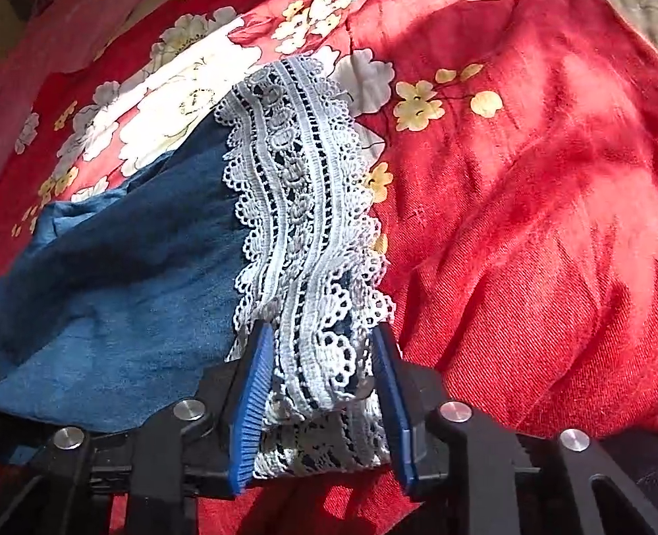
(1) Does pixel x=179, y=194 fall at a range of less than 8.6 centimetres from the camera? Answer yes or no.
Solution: No
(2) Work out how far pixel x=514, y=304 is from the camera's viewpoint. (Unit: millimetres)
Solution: Roughly 124 millimetres from the viewpoint.
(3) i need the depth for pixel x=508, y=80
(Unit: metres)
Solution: 0.177 metres.
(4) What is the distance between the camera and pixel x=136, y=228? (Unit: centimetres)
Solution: I'd say 21.6 centimetres.
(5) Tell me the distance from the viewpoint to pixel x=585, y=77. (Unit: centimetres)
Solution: Estimated at 16.8 centimetres.
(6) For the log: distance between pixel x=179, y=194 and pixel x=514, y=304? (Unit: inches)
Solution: Estimated: 6.9 inches.
